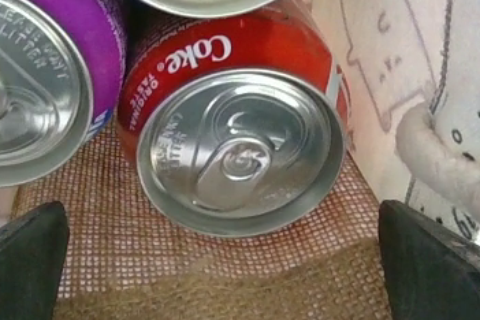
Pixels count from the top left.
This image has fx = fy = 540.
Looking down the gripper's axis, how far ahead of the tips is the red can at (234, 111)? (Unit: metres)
0.007
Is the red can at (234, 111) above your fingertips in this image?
yes
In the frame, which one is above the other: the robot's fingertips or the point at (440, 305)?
the robot's fingertips
